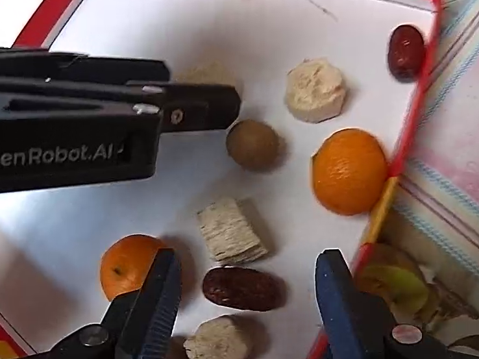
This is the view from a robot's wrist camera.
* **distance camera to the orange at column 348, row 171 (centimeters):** 13.7
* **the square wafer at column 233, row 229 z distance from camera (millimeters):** 146
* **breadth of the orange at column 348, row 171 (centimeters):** 2.9
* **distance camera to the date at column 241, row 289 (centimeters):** 14.3
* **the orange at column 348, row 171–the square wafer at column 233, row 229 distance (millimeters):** 47
